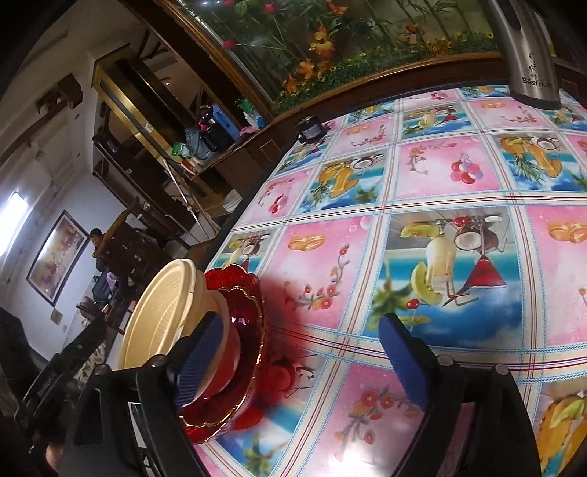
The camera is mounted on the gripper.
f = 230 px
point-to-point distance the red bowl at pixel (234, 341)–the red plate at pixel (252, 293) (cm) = 5.0
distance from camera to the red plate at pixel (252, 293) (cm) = 20.3
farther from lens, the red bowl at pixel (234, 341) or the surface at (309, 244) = surface at (309, 244)
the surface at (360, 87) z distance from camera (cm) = 91.0
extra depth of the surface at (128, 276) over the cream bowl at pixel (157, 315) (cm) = 214.3
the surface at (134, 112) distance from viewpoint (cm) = 137.9
